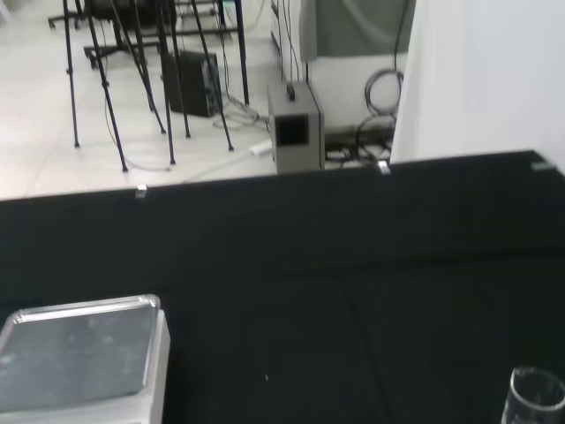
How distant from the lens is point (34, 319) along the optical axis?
662 millimetres

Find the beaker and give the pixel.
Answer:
(532, 398)

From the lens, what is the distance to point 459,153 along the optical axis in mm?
1509

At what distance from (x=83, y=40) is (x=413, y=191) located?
4.367 metres

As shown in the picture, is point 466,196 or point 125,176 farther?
point 125,176

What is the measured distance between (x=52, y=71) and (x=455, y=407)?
4203 millimetres

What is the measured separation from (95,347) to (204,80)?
2708 mm

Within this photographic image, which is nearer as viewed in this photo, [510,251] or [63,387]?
[63,387]

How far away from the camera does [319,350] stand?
69.2 centimetres

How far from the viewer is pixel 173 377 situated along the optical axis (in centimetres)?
66.3

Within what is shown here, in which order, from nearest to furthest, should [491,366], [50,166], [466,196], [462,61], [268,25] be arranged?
[491,366] → [466,196] → [462,61] → [50,166] → [268,25]

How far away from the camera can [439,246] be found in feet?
2.874

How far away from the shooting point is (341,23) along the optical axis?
2390mm

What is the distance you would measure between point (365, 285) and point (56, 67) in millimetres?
4060

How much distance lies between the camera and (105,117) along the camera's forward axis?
3.326 m

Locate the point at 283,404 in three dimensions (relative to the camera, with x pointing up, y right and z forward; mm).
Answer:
(-220, -1, 623)

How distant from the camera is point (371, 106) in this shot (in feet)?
8.765

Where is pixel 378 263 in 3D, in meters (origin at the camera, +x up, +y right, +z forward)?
(-0.079, 0.146, 0.841)
